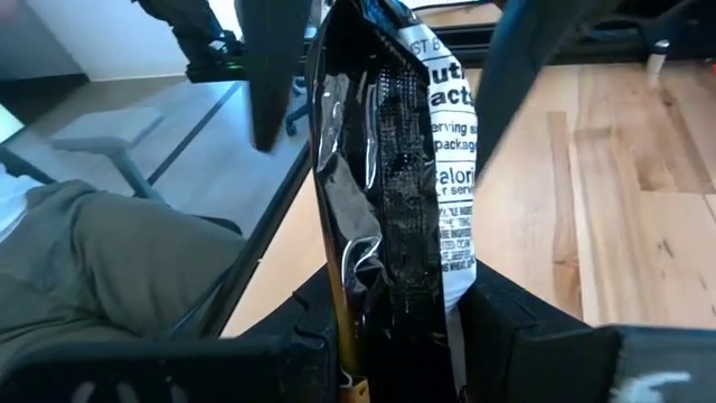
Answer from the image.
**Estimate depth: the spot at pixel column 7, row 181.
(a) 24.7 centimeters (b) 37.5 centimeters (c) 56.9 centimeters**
(c)

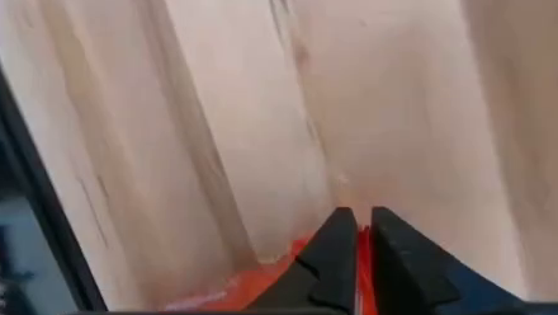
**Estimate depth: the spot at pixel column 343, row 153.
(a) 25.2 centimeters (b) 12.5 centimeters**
(b)

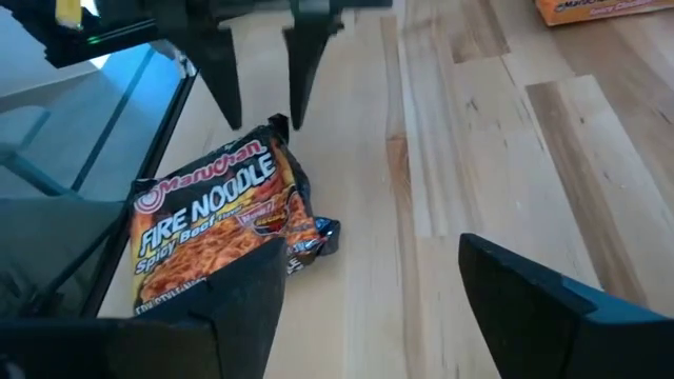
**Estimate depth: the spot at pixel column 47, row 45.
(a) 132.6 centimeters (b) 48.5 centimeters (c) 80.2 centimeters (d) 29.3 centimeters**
(b)

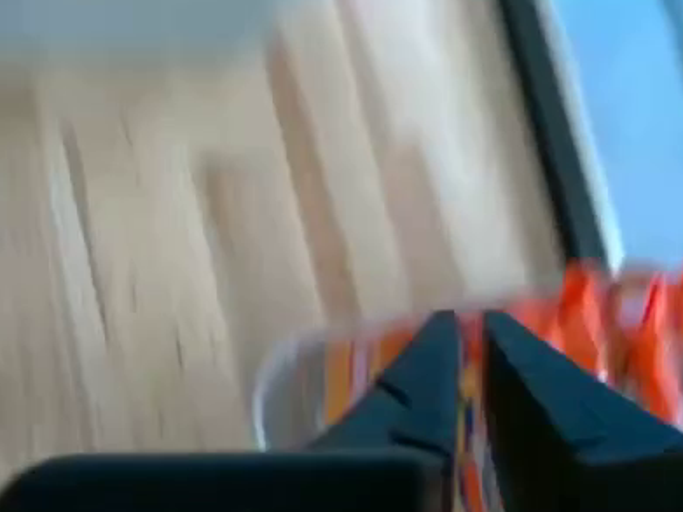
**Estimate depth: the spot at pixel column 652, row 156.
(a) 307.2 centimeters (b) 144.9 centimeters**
(b)

